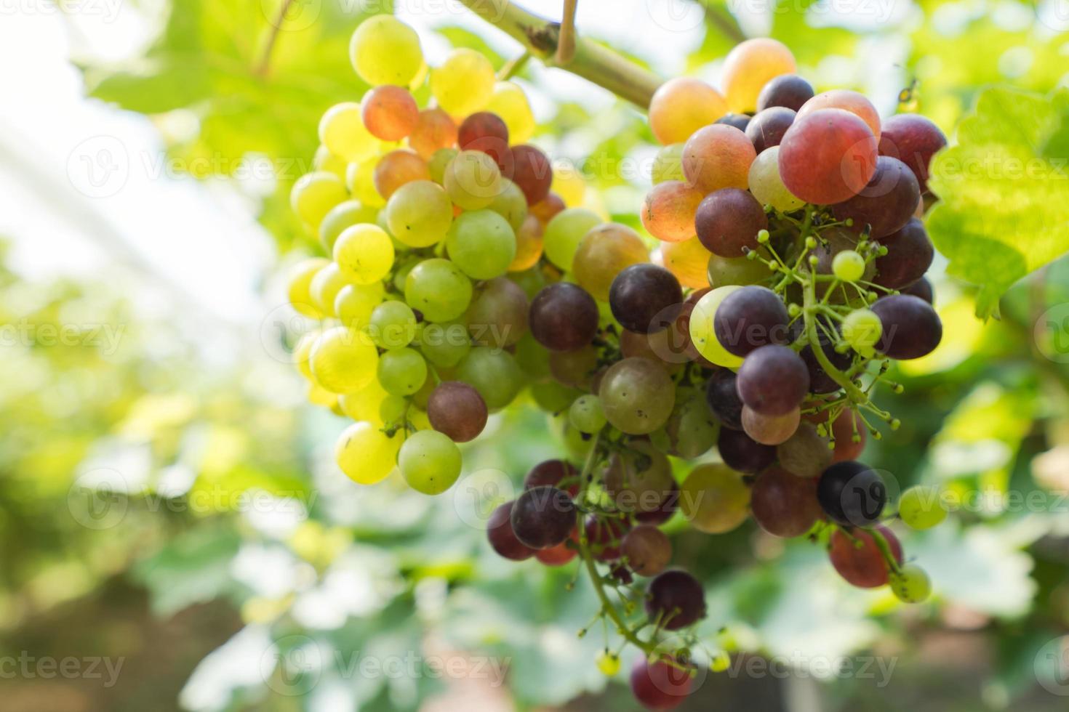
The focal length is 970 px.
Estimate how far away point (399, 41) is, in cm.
26.0
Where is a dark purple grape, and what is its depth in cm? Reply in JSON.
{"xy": [883, 200], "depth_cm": 20.1}
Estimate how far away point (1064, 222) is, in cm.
22.0
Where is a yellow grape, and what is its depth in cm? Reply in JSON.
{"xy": [684, 109], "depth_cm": 24.7}
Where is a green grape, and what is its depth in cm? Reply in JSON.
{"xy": [637, 395], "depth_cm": 22.2}
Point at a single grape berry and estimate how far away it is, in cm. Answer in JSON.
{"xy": [750, 320], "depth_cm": 18.8}
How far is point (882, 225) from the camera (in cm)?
20.4
